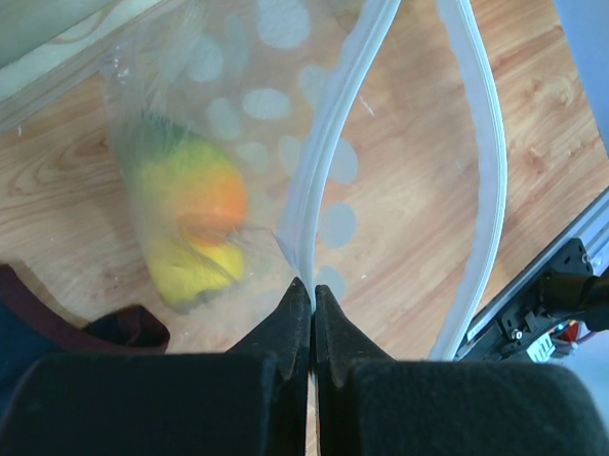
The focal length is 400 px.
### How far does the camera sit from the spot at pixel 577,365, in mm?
591 millimetres.

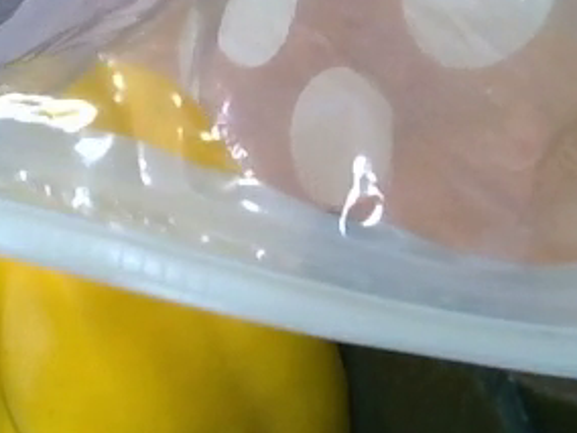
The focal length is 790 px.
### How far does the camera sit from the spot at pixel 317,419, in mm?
120 millimetres.

